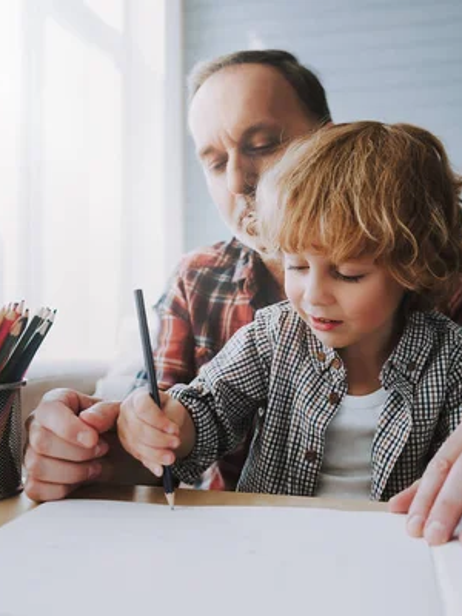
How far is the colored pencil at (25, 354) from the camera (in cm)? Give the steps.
Opposite edges: (41, 326), (6, 383)
Actual size parallel to the image plane: about 6.2 cm
Apparent size = sqrt((41 - 6)^2 + (383 - 326)^2) = 67 px
Focal length: about 670 px
Distance = focal length * actual size / apparent size = 670 * 6.2 / 67 = 62.0 cm
